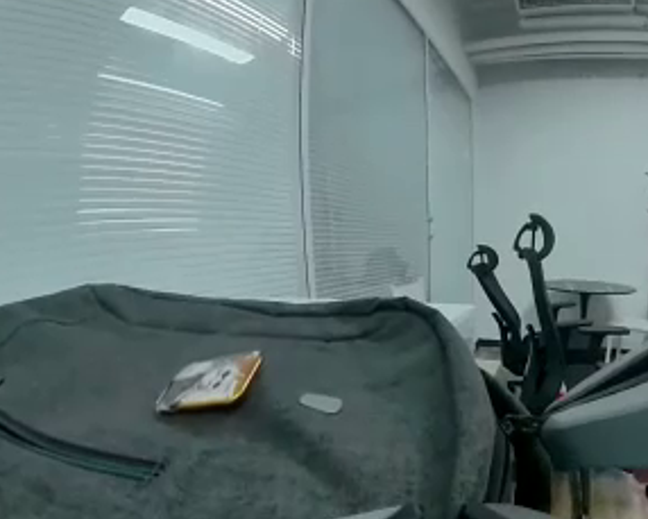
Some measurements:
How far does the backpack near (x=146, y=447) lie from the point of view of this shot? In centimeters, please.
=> The distance from the camera to the backpack near (x=146, y=447) is 15.4 cm.
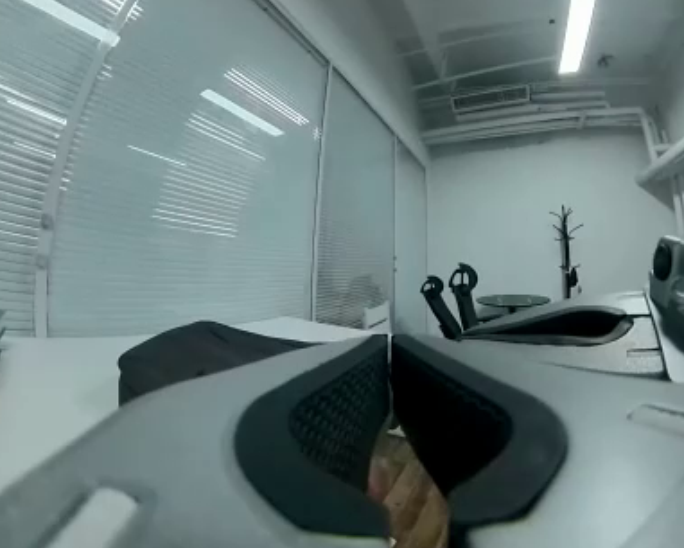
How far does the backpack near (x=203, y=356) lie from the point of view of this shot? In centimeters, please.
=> The distance from the camera to the backpack near (x=203, y=356) is 50.1 cm.
